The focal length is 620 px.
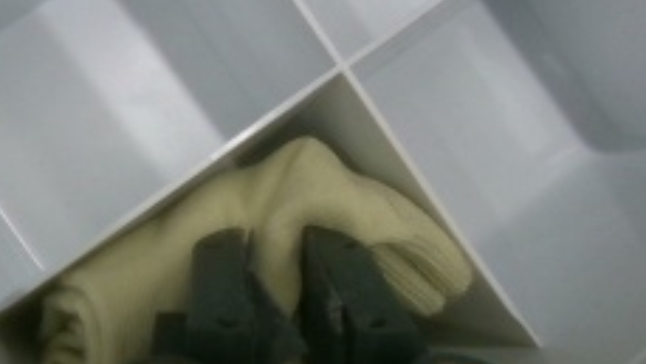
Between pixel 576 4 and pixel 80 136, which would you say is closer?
pixel 80 136

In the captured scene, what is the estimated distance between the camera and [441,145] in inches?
6.86

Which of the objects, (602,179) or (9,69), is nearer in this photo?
(9,69)

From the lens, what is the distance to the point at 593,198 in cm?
17.5

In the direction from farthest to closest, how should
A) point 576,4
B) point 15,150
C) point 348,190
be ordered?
point 576,4
point 15,150
point 348,190

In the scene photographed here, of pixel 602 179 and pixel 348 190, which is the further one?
pixel 602 179

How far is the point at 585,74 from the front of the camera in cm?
18.3

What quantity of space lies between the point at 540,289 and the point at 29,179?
0.14m

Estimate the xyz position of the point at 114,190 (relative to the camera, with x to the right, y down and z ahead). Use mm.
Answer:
(-52, 2, 148)

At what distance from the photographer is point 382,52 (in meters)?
0.12

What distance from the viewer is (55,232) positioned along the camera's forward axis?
14.3 cm

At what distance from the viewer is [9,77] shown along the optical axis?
0.14 meters

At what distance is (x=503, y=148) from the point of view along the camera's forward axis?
0.589 feet

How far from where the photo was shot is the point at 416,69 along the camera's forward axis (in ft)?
0.57

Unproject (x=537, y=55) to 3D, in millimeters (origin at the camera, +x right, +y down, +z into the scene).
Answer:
(57, -34, 184)

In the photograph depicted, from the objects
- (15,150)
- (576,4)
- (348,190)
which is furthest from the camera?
(576,4)

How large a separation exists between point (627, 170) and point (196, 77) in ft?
0.37

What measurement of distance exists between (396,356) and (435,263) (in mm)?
24

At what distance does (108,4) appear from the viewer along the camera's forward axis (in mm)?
152

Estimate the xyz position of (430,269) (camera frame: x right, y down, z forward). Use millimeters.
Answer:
(16, 13, 95)

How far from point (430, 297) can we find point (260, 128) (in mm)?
38

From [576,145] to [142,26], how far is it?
122 millimetres

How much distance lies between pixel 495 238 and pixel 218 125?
0.263 ft
